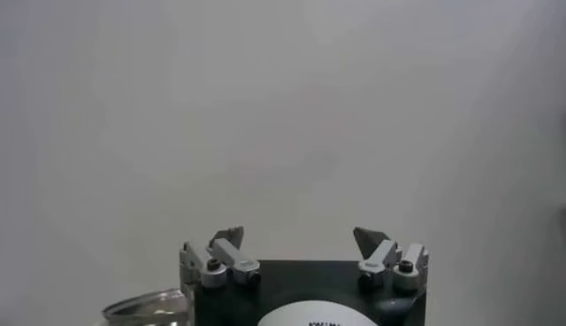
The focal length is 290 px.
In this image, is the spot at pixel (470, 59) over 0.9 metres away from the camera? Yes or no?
no
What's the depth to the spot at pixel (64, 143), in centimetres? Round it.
75 centimetres
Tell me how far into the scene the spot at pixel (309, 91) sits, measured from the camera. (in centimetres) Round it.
70 centimetres
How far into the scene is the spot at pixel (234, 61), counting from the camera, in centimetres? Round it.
70 centimetres
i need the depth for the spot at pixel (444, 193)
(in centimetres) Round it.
69 centimetres
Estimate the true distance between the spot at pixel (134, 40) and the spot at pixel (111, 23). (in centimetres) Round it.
8 centimetres
